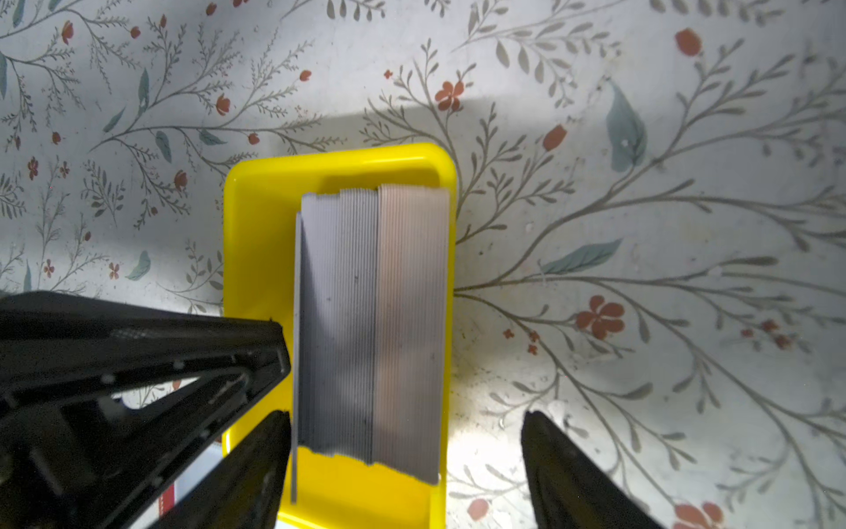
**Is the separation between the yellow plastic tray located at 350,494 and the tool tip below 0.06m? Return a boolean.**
True

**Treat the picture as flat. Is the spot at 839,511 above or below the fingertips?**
Below

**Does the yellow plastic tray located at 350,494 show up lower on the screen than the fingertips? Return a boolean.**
True

